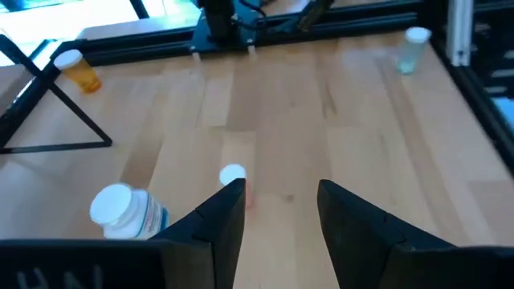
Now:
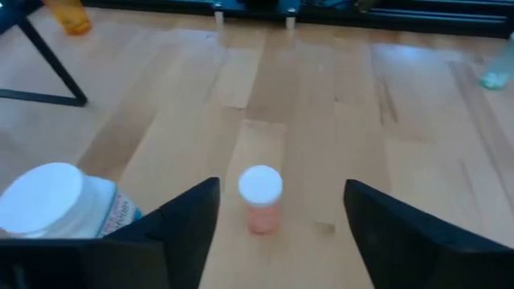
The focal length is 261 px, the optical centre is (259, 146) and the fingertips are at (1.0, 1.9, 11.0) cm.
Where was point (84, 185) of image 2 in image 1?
[132, 196]
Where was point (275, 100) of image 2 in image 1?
[246, 114]
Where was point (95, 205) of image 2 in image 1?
[138, 207]
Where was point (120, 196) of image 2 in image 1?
[151, 199]
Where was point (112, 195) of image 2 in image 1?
[147, 200]
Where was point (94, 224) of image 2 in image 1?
[139, 219]
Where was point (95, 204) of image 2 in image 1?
[138, 207]
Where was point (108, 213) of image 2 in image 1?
[146, 211]
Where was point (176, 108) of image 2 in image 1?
[176, 135]
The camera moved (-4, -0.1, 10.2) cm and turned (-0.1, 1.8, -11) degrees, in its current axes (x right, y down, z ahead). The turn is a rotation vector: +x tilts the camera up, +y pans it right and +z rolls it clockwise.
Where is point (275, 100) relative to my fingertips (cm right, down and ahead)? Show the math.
Same point in image 1: (246, 114)
Lens distortion: small
Corrected for the turn = (246, 114) rotated by (0.1, -1.8, 11) degrees = (244, 111)
Disparity in x = 244 - 275 = -31 px
Pixels from centre = 244 - 259 = -15 px
Depth = (focal length * move right - pixels from centre * move ahead) / disparity = (261 * (-4) - (-15) * 10.2) / (-31) = (-1044 - (-153)) / (-31) = -891 / (-31) = 28.7 cm
Right of the camera = (x - centre x) * depth / focal length = (275 - 259) * 28.7 / 261 = 1.8 cm
Down from the camera = (y - centre y) * depth / focal length = (100 - 146) * 28.7 / 261 = -5.1 cm
Offset = (right, down, depth) - fingertips = (1.8, -5.1, 28.7) - (1.0, 1.9, 11.0) = (0.8, -7.0, 17.7) cm
Would the fingertips close on that exact spot? no
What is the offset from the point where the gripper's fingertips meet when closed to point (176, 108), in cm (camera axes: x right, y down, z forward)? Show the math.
Same point in image 1: (176, 135)
Lens distortion: small, but the shift is too small to rely on once the turn is undone
Estimated depth ~ 28.3 cm
Right of the camera = (x - centre x) * depth / focal length = (176 - 259) * 28.3 / 261 = -9.0 cm
Down from the camera = (y - centre y) * depth / focal length = (108 - 146) * 28.3 / 261 = -4.1 cm
Offset = (right, down, depth) - fingertips = (-9.0, -4.1, 28.3) - (1.0, 1.9, 11.0) = (-10.0, -6.0, 17.3) cm
Would the fingertips close on that exact spot? no
